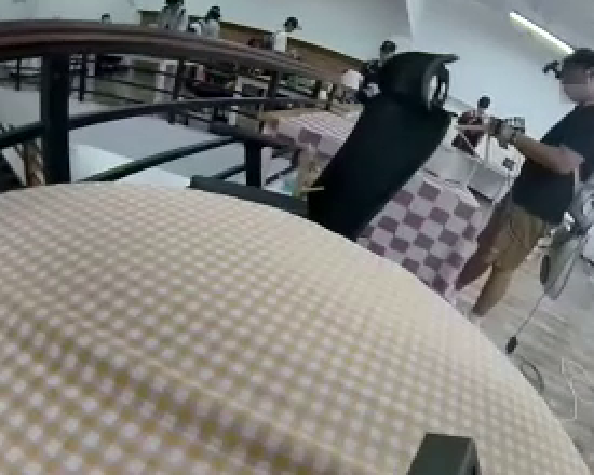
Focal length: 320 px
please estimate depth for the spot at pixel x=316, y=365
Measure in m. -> Somewhere near 0.296 m.
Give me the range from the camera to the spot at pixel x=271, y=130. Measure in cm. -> It's roughly 136.0 cm from the lens.
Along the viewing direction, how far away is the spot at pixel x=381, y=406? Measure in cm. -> About 26.7 cm.
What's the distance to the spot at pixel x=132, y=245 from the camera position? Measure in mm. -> It's 396 mm away.
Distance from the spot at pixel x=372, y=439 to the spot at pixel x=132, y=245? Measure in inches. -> Around 13.7 in.
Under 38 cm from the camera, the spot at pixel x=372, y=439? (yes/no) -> Yes.
